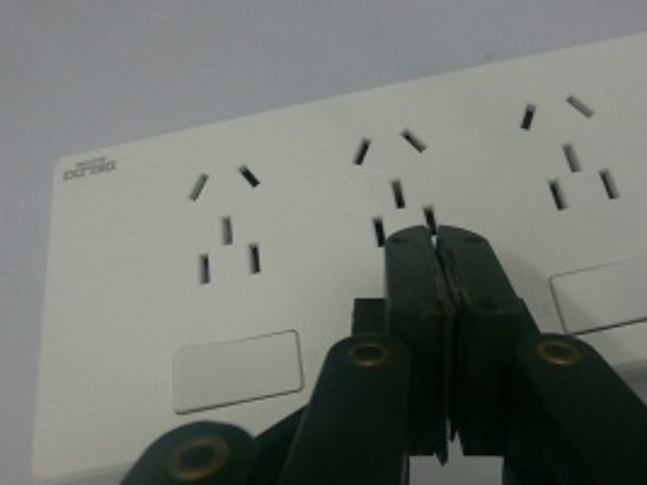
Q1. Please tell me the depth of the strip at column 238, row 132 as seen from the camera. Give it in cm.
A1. 14.9

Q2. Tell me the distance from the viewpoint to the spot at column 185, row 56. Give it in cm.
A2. 20.0

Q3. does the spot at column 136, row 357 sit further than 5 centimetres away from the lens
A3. Yes

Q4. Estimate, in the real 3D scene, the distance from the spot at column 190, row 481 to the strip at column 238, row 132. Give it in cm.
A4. 10.8

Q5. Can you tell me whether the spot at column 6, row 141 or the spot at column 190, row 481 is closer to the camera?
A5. spot at column 190, row 481

